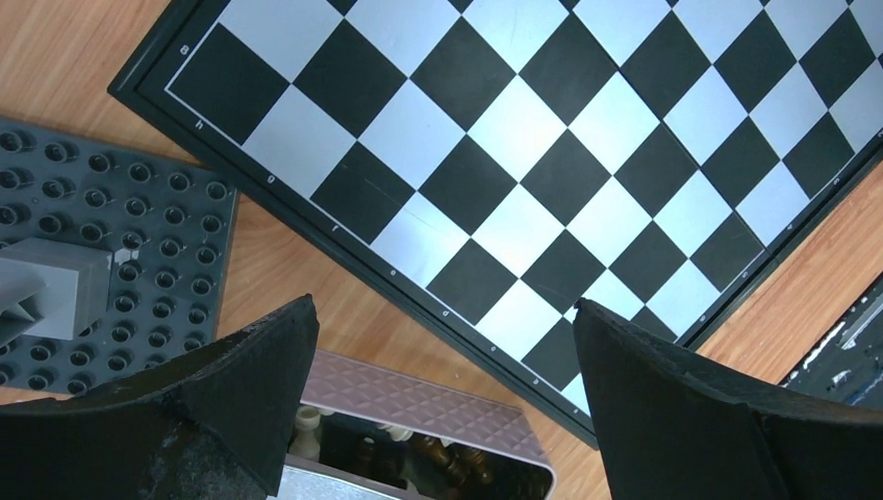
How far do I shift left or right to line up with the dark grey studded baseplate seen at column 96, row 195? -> left by 15.8 centimetres
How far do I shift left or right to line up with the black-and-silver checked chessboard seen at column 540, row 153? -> right by 4.6 centimetres
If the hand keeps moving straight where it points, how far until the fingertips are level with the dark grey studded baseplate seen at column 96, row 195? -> 6.5 centimetres
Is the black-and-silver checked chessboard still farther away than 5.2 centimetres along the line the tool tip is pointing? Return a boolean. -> true
